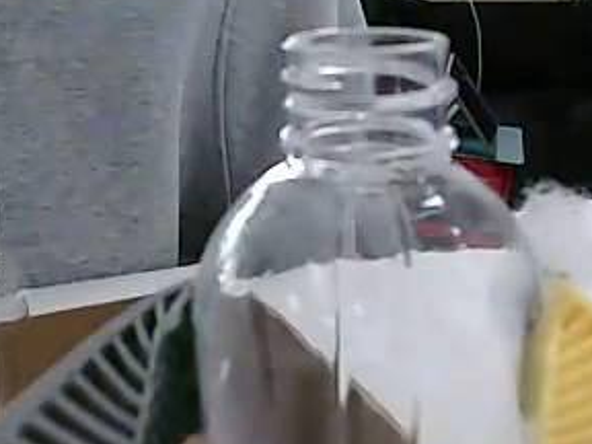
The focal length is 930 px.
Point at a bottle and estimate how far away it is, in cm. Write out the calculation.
Location: (371, 280)
Endpoints: (196, 313), (537, 313)
Size in pixels = 537 − 196 = 341 px
Real size ≈ 4.2 cm
Depth = focal length × real size / size in pixels = 930 × 4.2 / 341 = 11.5 cm
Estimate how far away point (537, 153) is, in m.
1.903
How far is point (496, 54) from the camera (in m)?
2.077
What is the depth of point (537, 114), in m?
1.930
